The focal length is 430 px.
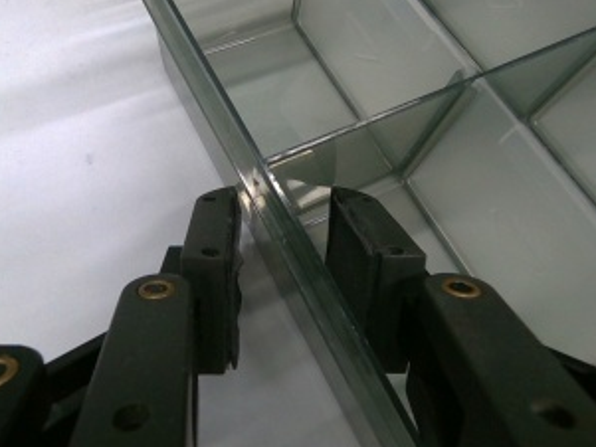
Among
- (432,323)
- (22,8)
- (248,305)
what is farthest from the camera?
(22,8)

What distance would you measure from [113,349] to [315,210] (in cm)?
6.7

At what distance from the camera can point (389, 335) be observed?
76mm

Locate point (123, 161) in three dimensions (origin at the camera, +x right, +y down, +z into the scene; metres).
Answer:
(-0.049, -0.018, 0.117)

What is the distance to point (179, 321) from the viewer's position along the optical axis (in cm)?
5.9

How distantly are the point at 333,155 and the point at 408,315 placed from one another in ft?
0.11

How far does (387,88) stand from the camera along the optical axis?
122 millimetres

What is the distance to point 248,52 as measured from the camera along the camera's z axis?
0.451 ft

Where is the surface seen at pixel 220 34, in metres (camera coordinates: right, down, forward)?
(-0.025, -0.060, 0.136)

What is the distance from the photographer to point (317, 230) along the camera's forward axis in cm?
10.9

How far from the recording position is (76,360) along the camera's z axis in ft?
0.20

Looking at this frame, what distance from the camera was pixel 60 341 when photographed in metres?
0.10

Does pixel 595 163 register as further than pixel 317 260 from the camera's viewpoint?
Yes

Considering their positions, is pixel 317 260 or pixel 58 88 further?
pixel 58 88

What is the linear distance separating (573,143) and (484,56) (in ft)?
0.13

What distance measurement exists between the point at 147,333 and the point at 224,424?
0.05 meters

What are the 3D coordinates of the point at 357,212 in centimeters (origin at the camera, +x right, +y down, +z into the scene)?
(1.1, -0.2, 8.7)

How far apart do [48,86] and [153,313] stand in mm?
99

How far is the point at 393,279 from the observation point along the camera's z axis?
74 mm

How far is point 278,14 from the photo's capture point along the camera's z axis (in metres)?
0.14

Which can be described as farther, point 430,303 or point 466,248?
point 466,248

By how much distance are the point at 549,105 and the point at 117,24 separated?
13.4cm

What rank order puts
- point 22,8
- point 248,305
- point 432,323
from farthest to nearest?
point 22,8
point 248,305
point 432,323
